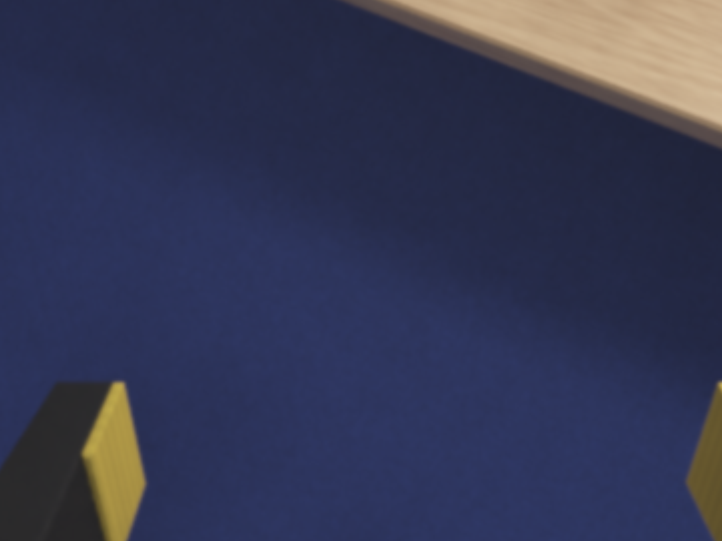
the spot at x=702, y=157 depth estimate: 109.5 cm.
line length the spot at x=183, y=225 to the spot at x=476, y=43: 99.8 cm.
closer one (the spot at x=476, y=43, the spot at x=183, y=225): The spot at x=476, y=43.
